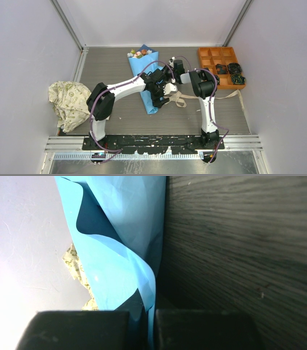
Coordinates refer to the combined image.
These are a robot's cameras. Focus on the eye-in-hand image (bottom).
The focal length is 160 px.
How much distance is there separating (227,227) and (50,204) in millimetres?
698

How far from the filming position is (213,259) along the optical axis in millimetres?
75

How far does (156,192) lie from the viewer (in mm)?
93

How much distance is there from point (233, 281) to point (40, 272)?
0.776 meters

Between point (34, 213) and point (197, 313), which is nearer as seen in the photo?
point (197, 313)

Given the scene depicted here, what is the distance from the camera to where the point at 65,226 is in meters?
0.632

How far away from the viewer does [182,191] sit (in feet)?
0.275

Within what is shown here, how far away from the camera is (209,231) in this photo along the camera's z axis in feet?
0.237

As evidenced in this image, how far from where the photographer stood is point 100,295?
0.614 feet

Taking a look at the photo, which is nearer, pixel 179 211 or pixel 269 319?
pixel 269 319

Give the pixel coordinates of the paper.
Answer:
[120, 248]

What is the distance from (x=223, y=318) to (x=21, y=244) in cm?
76.3

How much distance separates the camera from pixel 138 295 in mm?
101

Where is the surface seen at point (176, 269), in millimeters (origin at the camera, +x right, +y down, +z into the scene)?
(17, 3, 108)

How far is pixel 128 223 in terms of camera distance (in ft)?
0.338

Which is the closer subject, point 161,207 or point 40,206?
point 161,207

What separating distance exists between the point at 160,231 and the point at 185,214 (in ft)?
0.086

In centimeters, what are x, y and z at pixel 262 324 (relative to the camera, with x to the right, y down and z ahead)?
(4.2, 2.2, 5.8)
